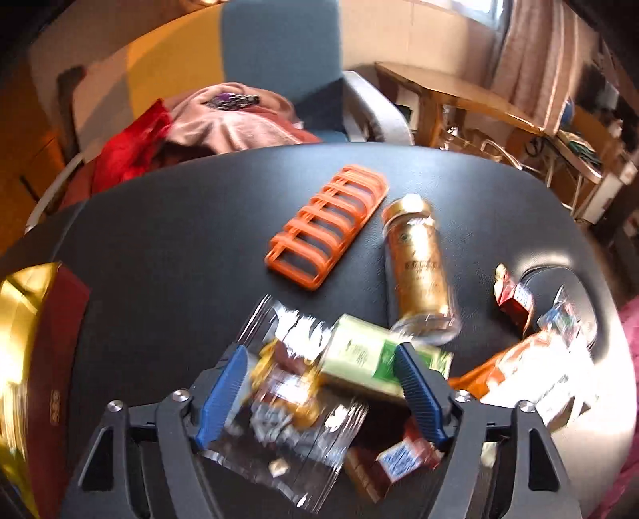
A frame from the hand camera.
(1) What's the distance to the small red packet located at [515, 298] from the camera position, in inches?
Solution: 6.0 inches
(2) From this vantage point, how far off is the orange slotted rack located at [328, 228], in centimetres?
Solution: 18.5 centimetres
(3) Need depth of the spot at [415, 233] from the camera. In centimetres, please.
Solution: 16.3 centimetres
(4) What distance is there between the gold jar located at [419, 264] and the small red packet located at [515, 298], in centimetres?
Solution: 9.8 centimetres
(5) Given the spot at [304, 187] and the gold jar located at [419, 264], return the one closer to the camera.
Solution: the gold jar located at [419, 264]
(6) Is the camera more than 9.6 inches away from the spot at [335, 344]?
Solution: no
